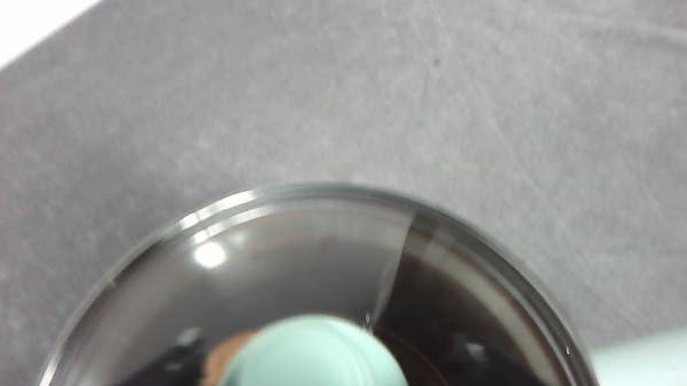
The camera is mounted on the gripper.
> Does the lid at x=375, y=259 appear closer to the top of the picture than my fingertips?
yes
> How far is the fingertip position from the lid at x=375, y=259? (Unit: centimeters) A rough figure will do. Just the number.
6
